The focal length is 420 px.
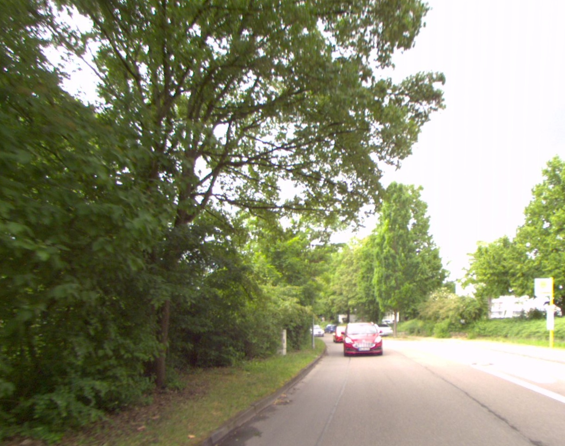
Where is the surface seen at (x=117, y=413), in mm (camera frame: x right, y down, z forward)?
(-2415, 2773, 6003)

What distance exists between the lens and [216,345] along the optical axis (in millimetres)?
12335

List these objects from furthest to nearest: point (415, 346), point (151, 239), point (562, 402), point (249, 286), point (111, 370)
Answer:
point (415, 346) > point (249, 286) > point (562, 402) > point (111, 370) > point (151, 239)

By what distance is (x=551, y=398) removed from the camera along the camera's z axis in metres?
7.59

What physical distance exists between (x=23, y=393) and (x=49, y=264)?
2027mm

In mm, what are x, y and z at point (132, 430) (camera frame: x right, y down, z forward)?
(-2070, 2831, 5579)

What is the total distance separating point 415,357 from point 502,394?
385 inches

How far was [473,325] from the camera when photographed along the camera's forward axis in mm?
29594

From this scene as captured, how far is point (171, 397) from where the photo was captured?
25.4ft

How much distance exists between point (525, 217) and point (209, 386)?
1047 inches

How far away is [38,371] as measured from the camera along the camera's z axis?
17.4ft

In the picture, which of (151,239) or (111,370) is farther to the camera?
(111,370)

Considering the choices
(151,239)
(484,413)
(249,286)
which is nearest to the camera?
(151,239)

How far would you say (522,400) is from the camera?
7.63 meters

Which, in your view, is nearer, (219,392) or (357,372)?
(219,392)

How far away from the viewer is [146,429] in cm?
567

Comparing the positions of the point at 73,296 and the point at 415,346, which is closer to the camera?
the point at 73,296

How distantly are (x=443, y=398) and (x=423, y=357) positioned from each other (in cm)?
1031

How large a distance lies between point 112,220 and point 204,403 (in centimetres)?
469

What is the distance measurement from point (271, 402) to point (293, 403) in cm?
79

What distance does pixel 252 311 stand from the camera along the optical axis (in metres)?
13.8

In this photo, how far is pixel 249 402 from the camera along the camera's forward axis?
7.62m

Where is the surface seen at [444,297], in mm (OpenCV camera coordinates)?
(15281, 6826, 37844)
